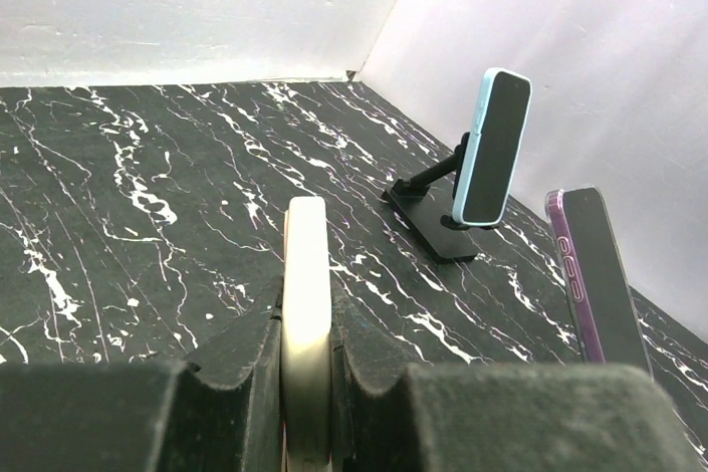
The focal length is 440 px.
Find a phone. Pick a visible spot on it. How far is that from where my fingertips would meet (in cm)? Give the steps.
Where the fingertips would meet: at (305, 286), depth ≈ 14.9 cm
Phone: at (487, 163), depth ≈ 42.5 cm
Ahead = object depth − fingertip depth = 42.5 − 14.9 = 27.6 cm
Right of the fingertips ≈ 17.4 cm
Down from the fingertips ≈ -8.8 cm
Distance = √(ahead² + right² + down²) = √(27.6² + 17.4² + (-8.8)²) = 33.8 cm
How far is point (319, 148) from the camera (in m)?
0.538
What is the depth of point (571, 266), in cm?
26.9
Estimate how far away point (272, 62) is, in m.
0.646
